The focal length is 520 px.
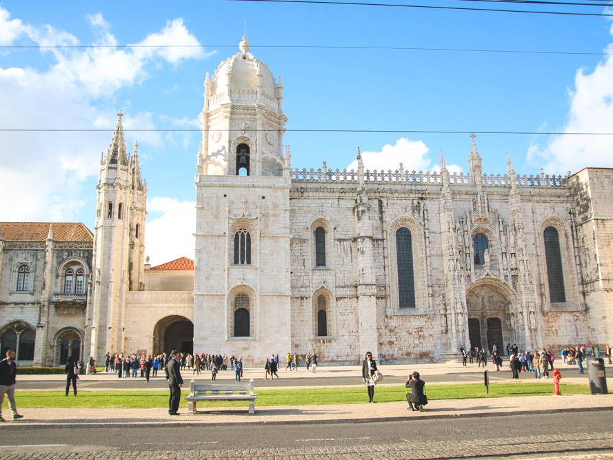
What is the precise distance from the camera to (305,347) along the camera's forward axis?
35845 mm

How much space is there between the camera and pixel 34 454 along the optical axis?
933 cm

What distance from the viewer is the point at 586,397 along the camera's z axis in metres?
16.5

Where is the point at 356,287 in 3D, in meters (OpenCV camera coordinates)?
(3.50, 4.08, 36.82)

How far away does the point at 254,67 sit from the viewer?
132ft

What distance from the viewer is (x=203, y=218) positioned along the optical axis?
36021 mm

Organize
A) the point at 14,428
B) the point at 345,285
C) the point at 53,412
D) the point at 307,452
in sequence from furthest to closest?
1. the point at 345,285
2. the point at 53,412
3. the point at 14,428
4. the point at 307,452

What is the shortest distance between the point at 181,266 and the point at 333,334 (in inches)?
658

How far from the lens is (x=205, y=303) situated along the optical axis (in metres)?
34.6

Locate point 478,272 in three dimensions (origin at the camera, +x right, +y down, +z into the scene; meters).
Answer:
(12.55, 3.07, 38.16)

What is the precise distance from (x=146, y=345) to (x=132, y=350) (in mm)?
1063

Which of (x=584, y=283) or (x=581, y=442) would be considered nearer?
(x=581, y=442)

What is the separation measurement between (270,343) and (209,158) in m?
14.2

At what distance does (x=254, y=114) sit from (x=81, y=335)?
21.5 metres

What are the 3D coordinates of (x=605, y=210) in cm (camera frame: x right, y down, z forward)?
(2260, -146, 3937)

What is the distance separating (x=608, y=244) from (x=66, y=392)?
3733 centimetres

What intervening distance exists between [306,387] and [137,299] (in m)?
19.8

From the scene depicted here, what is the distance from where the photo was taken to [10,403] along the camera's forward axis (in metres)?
12.6

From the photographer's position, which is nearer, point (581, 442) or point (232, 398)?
point (581, 442)

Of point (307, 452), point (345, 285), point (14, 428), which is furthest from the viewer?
point (345, 285)

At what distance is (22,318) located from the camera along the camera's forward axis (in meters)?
40.9

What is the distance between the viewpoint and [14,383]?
13.1m
